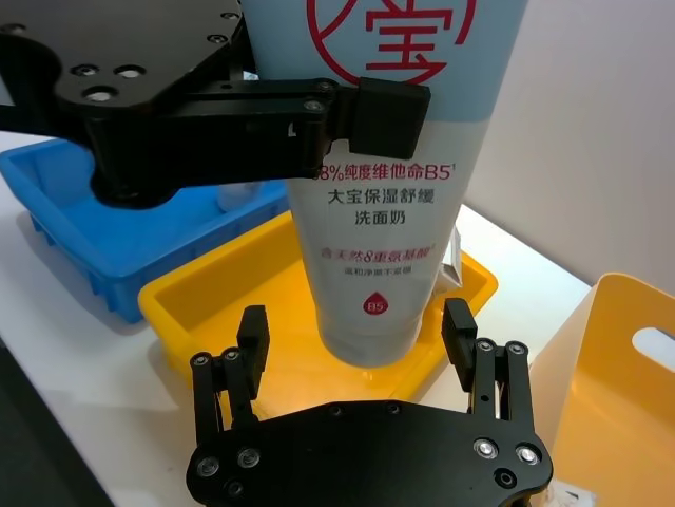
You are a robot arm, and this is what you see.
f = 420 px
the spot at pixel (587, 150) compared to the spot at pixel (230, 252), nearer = the spot at pixel (230, 252)
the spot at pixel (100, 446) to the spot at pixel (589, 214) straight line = 20.9 inches
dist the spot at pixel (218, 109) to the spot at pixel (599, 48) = 18.0 inches
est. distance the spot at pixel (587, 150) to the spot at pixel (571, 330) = 9.6 inches
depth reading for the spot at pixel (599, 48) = 16.0 inches
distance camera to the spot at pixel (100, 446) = 10.9 inches
